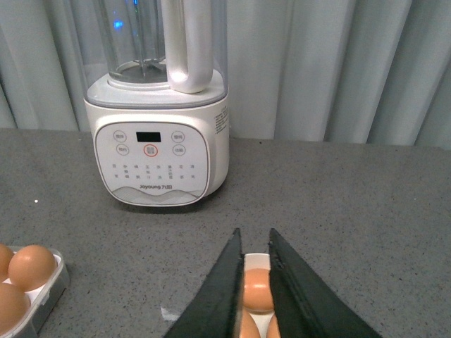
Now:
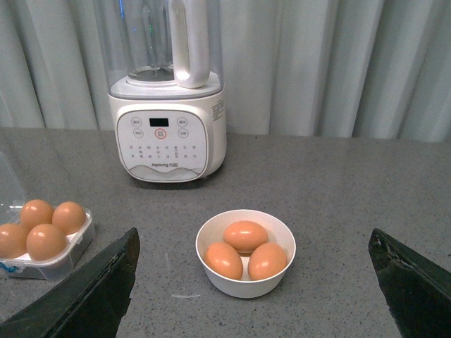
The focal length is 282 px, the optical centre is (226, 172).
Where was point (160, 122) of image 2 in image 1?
[150, 137]
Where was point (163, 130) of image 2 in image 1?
[153, 146]
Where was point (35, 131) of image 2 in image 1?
[3, 132]
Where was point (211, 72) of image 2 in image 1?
[214, 71]
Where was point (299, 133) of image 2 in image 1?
[309, 138]
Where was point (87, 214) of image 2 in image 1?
[57, 257]
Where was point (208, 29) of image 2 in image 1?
[212, 18]
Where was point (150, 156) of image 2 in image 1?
[138, 177]
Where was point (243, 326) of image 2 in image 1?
out of view
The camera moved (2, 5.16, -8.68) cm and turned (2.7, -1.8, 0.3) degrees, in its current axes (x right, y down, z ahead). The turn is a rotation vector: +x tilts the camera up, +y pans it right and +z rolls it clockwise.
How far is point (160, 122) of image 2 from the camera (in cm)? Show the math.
Match in image 1: (150, 137)
Lens distortion: small
Without the rotation = (150, 137) rotated by (-2.7, 1.8, -0.3) degrees = (160, 151)
Shift in y = 151 - 122 = 29 px
Pixels from centre = 151 - 172 = -21 px
Depth = (focal length × move down - pixels from centre × move ahead) / shift = (282 × 5.16 - (-21) × (-8.68)) / 29 = (1455.12 - 182.28) / 29 = 1272.84 / 29 = 43.9 cm
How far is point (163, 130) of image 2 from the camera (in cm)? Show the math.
Match in image 1: (153, 146)
Lens distortion: small
Without the rotation = (153, 146) rotated by (-2.7, 1.8, -0.3) degrees = (162, 160)
Shift in y = 160 - 130 = 30 px
Pixels from centre = 160 - 172 = -12 px
Depth = (focal length × move down - pixels from centre × move ahead) / shift = (282 × 5.16 - (-12) × (-8.68)) / 30 = (1455.12 - 104.16) / 30 = 1350.96 / 30 = 45.0 cm
